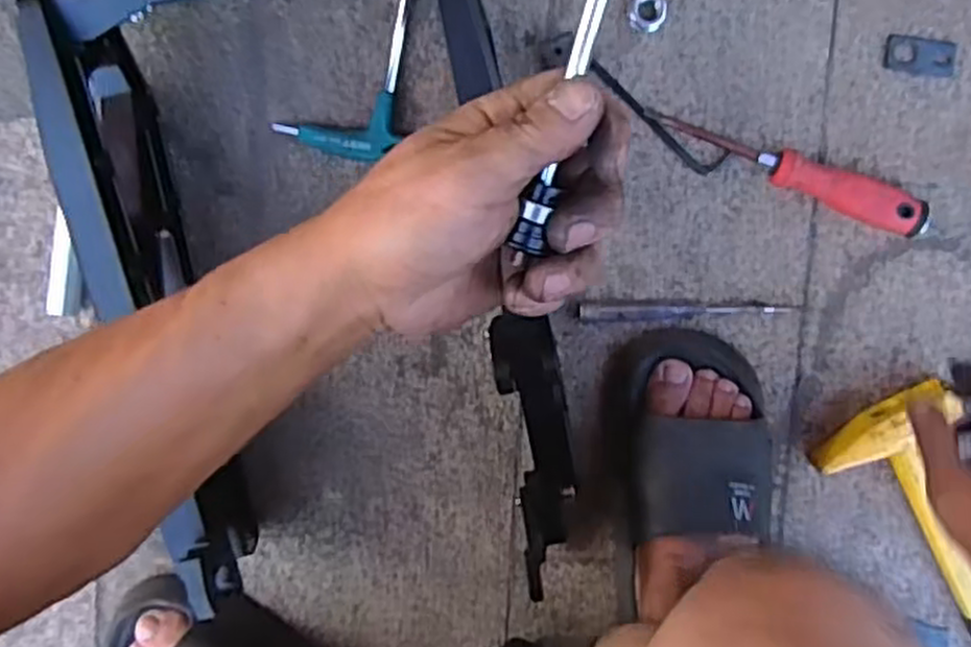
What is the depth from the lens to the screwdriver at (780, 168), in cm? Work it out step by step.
Opposite edges: (662, 123), (930, 214)
True size parallel to the image plane ≈ 20.0 cm
Size in the image = √((930 − 662)² + (214 − 123)²) = 283 px
Focal length ≈ 800 px
Depth = focal length × true size ÷ size in the image = 800 × 20.0 ÷ 283 = 56.5 cm
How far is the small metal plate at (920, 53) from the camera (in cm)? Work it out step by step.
Opposite edges: (882, 53), (957, 60)
True size parallel to the image plane ≈ 5.4 cm
Size in the image = √((957 − 882)² + (60 − 53)²) = 75 px
Depth = focal length × true size ÷ size in the image = 800 × 5.4 ÷ 75 = 57.6 cm
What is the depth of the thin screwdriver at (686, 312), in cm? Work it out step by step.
Opposite edges: (573, 314), (797, 311)
True size parallel to the image plane ≈ 16.4 cm
Size in the image = √((797 − 573)² + (314 − 311)²) = 224 px
Depth = focal length × true size ÷ size in the image = 800 × 16.4 ÷ 224 = 58.6 cm
